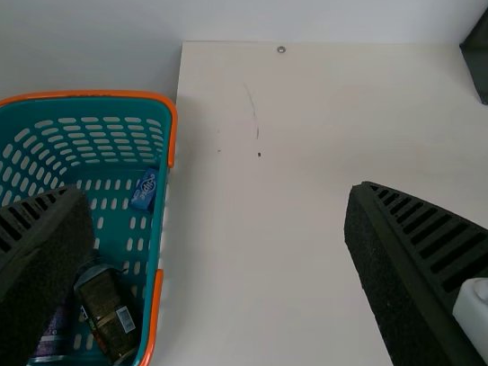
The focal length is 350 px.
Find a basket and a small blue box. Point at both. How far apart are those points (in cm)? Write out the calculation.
Basket: pixel (155, 229), depth ~ 39.4 cm
Small blue box: pixel (145, 190), depth ~ 60.9 cm
Offset in the image plane ~ 7.8 cm
Depth offset = 60.9 - 39.4 = 21.5 cm
Total distance = sqrt(offset in the image plane**2 + depth offset**2) = sqrt(7.8**2 + 21.5**2) = 22.9 cm
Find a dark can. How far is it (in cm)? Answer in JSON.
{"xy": [109, 313], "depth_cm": 47.4}
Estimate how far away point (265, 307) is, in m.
0.41
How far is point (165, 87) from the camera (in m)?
0.71
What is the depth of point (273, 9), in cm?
55.3
